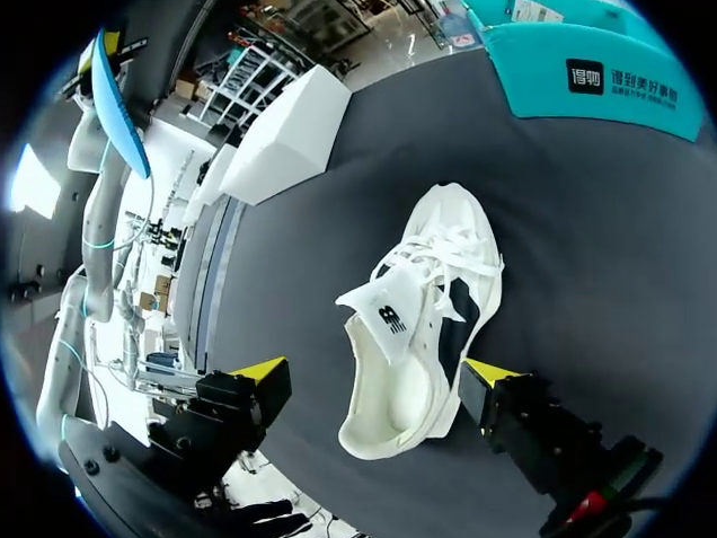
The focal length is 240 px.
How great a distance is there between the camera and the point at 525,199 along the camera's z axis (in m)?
0.215

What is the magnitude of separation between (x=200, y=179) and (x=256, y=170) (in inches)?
153.71

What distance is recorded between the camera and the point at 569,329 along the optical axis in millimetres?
155

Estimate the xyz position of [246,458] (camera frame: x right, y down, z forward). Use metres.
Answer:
(-1.260, 2.003, 1.715)

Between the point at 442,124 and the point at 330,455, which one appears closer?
the point at 330,455

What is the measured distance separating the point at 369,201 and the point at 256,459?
8.685ft

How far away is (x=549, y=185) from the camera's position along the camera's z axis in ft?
0.646

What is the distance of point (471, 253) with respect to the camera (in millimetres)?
192

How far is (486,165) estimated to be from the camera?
25.7 cm

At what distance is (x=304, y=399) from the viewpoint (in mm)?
357

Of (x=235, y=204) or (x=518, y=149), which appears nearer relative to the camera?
(x=518, y=149)

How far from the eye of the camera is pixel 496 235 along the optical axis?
0.760 ft

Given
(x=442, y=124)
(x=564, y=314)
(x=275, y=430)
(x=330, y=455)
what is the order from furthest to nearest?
(x=275, y=430) > (x=442, y=124) > (x=330, y=455) > (x=564, y=314)

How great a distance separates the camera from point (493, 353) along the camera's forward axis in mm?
203

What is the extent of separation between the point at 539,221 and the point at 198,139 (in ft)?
16.799

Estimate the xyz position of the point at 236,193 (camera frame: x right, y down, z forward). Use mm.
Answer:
(-386, -237, 646)

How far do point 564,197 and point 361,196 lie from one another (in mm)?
310

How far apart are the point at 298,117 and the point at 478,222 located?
1.405 ft

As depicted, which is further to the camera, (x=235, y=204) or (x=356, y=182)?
(x=235, y=204)

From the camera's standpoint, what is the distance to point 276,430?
38.9 centimetres

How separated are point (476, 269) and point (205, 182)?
1628 millimetres

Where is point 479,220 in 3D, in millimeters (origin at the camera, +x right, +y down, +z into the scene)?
(118, -48, 207)

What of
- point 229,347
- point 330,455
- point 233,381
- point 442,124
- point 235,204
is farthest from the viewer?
point 235,204
